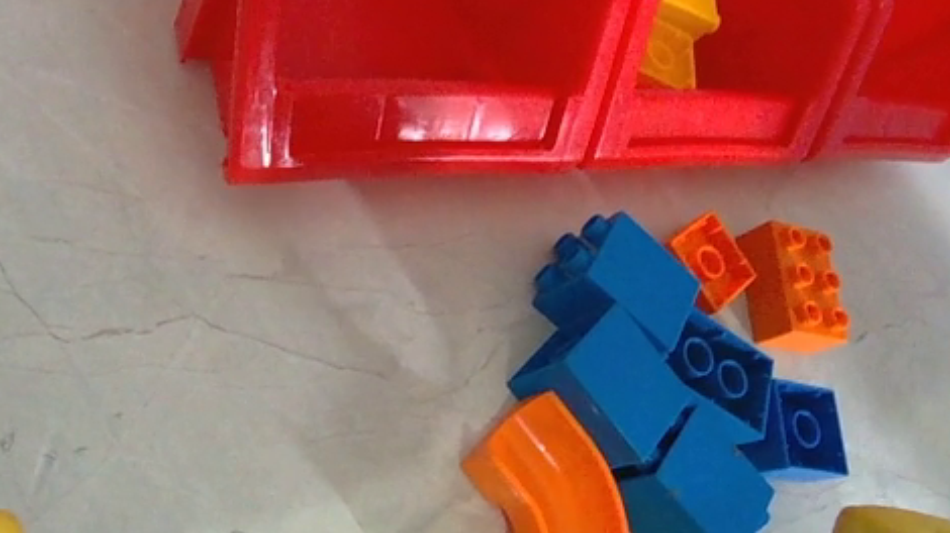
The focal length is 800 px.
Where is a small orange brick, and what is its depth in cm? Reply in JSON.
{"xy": [702, 245], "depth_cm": 31.3}
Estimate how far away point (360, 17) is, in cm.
28.2
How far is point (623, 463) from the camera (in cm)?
23.6
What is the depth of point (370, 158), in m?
0.224
